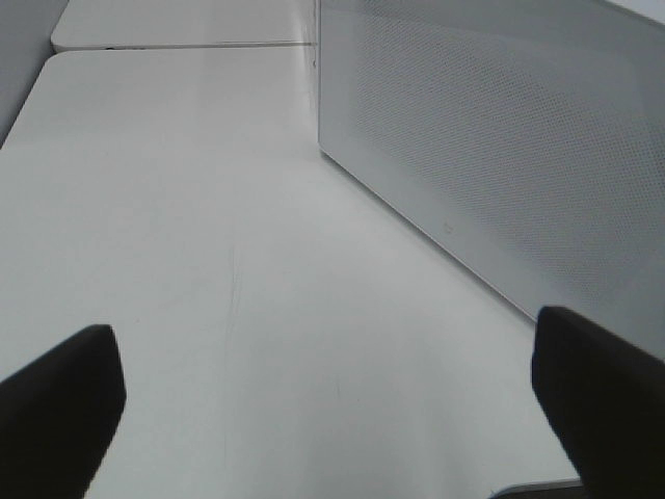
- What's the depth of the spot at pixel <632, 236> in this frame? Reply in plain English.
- The camera's distance to the spot at pixel <632, 236> comes out to 12.2 inches.
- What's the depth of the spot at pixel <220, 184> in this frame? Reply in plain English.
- The camera's distance to the spot at pixel <220, 184> comes out to 20.9 inches.
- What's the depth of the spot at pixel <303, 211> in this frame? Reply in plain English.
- The camera's distance to the spot at pixel <303, 211> comes out to 20.0 inches.
